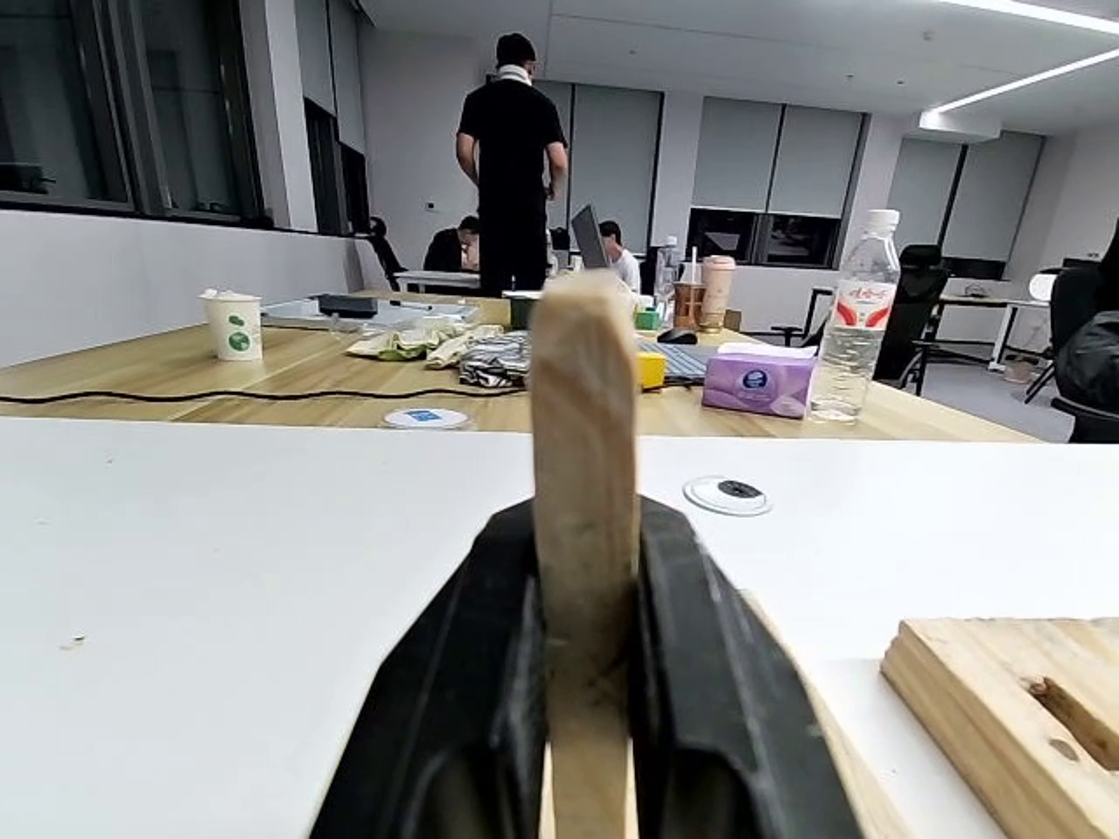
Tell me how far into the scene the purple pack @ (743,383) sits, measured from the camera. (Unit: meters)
Around 0.595 m.
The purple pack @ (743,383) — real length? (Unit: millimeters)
Maybe 108 mm.
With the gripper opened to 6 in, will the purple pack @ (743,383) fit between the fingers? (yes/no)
yes
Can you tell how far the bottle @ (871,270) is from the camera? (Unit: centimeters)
That's 54.1 cm.
